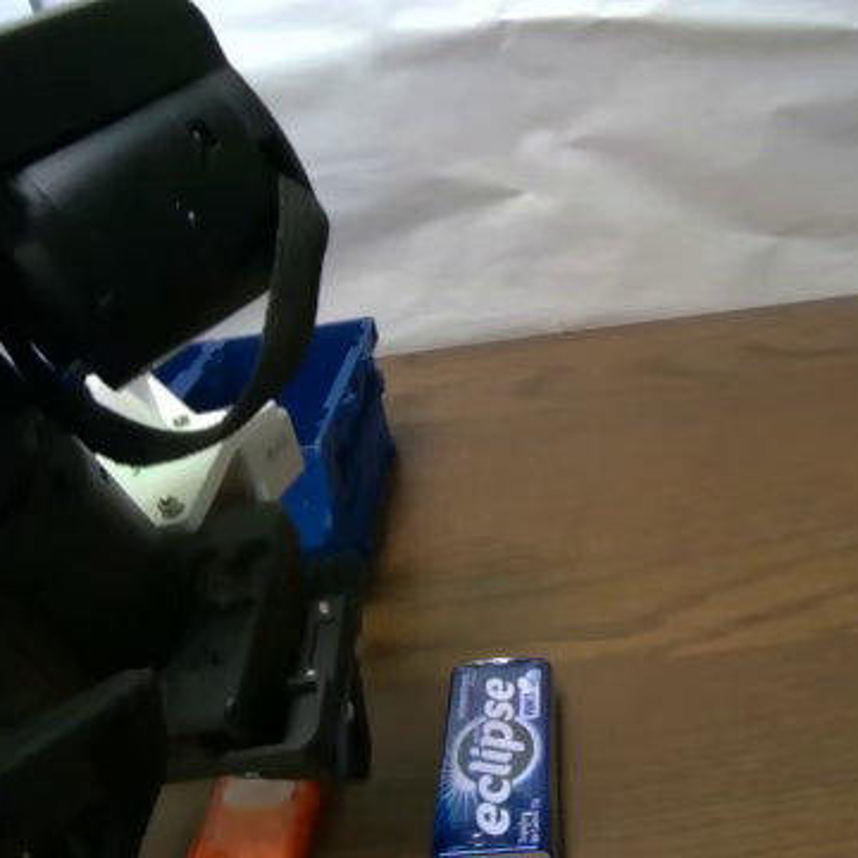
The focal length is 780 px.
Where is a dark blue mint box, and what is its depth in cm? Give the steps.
Location: (496, 790)
Edges: (444, 757), (556, 757)
Size in pixels = 556 - 444 = 112 px
True size ~ 3.8 cm
Depth = focal length * true size / size in pixels = 780 * 3.8 / 112 = 26.5 cm
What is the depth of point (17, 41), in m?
0.135
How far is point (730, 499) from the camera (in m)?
0.413
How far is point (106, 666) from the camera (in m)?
0.177
